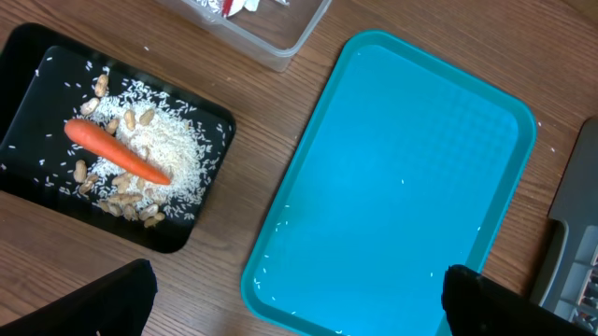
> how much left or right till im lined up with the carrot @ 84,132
left 25.0 cm
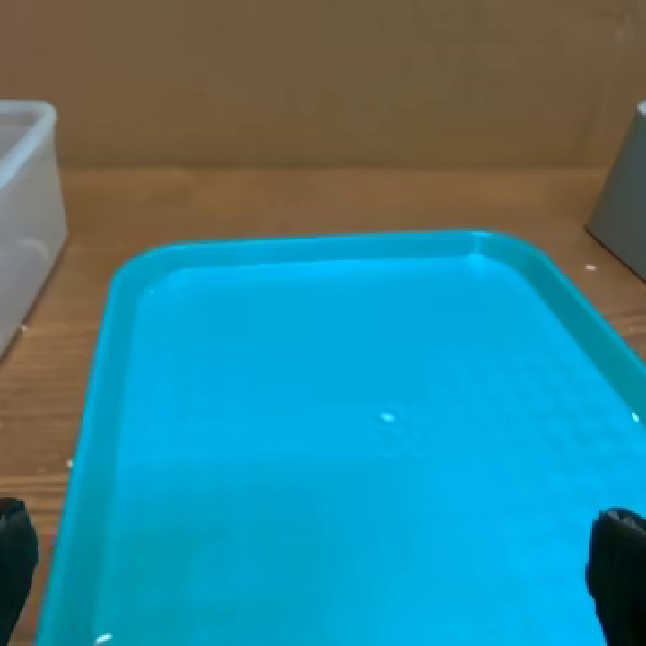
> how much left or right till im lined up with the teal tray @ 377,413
right 3.4 cm
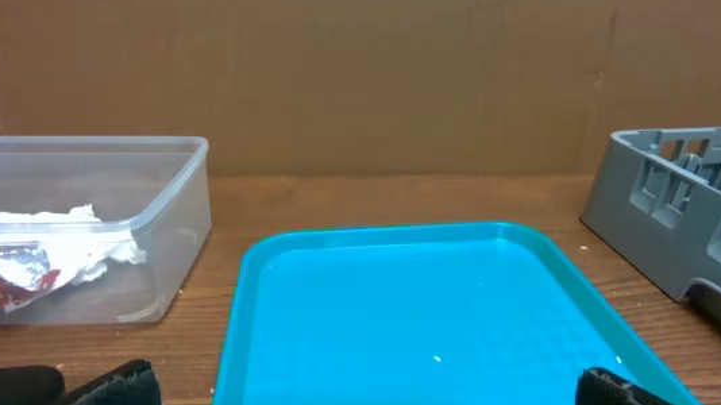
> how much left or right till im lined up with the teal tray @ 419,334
right 4.0 cm
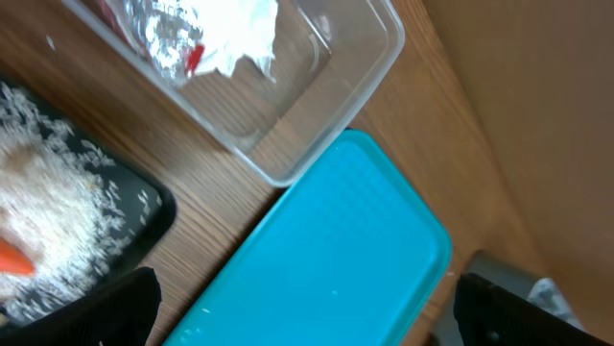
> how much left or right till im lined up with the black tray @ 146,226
left 14.8 cm
